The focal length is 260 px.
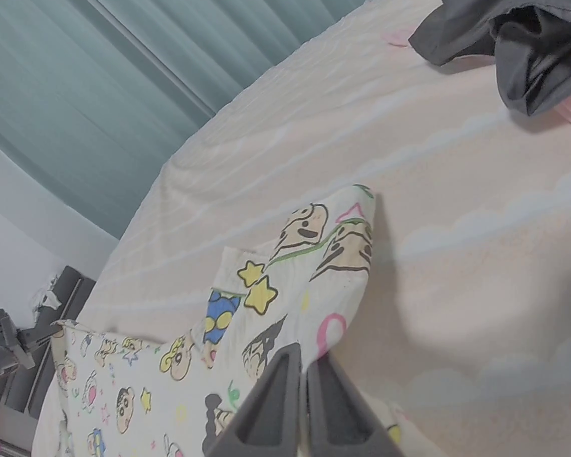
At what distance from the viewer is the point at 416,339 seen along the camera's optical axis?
105 millimetres

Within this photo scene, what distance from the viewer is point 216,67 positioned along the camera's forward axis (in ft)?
3.626

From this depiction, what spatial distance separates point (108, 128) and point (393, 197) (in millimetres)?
1759

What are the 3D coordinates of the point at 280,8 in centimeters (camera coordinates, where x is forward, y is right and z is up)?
(89.2, -3.0, 94.2)

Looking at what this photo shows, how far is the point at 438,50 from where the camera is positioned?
16.9cm

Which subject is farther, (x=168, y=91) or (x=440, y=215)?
(x=168, y=91)

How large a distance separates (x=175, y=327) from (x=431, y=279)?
249 mm

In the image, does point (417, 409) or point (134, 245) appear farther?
point (134, 245)

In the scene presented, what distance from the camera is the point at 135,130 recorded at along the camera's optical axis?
1366mm

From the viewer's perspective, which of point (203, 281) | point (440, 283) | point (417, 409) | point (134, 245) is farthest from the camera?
point (134, 245)

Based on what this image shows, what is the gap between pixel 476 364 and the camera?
82 mm

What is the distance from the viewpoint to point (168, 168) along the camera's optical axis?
105.4cm

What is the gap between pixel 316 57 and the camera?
0.542 meters

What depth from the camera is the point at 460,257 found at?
0.111m

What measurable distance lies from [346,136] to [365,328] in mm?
183

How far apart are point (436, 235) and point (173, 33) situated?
54.68 inches

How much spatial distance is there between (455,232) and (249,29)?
49.44 inches

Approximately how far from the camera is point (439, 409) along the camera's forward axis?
81 millimetres

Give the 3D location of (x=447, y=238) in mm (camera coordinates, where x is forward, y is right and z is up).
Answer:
(121, 84, -6)

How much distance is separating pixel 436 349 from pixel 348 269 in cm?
5.3

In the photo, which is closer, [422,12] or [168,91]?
[422,12]

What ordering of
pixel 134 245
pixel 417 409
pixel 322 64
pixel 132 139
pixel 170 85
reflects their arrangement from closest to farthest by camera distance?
pixel 417 409, pixel 322 64, pixel 134 245, pixel 170 85, pixel 132 139

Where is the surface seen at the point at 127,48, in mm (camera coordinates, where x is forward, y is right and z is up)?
(1007, -812, 886)
